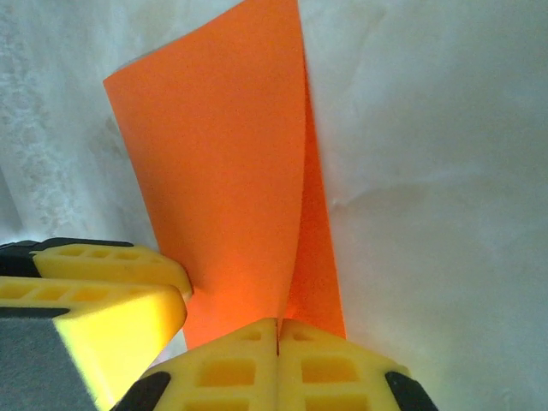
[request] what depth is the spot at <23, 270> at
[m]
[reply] 0.137
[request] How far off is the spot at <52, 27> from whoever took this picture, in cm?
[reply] 16.6
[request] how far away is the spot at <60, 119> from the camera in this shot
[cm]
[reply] 20.5
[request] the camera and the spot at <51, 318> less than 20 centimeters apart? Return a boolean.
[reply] true
